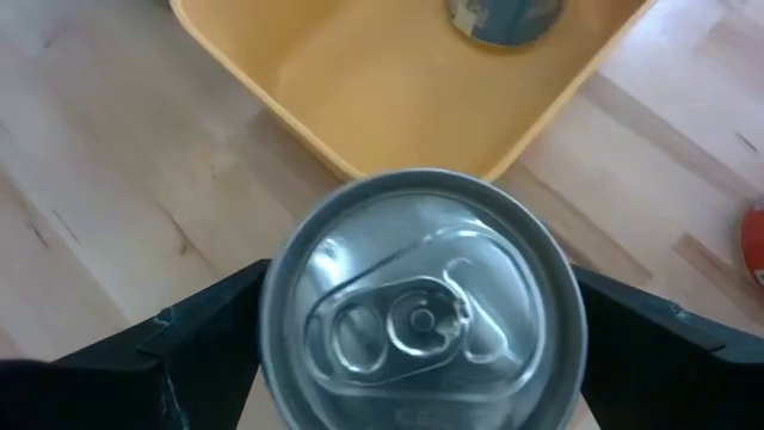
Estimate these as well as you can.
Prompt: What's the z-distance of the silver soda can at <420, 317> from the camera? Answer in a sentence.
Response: The distance from the camera to the silver soda can at <420, 317> is 0.082 meters.

